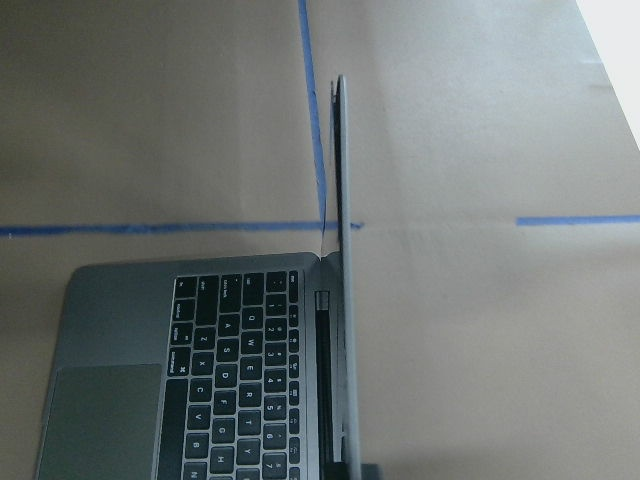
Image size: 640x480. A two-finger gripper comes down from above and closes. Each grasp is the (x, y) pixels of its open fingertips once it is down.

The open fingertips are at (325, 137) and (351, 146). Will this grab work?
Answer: Yes

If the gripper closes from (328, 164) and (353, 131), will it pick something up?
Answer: No

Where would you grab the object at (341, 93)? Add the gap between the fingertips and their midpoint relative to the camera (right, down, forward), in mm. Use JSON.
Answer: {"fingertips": [[321, 135], [353, 141]], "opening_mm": 33, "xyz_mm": [18, -107, 477]}

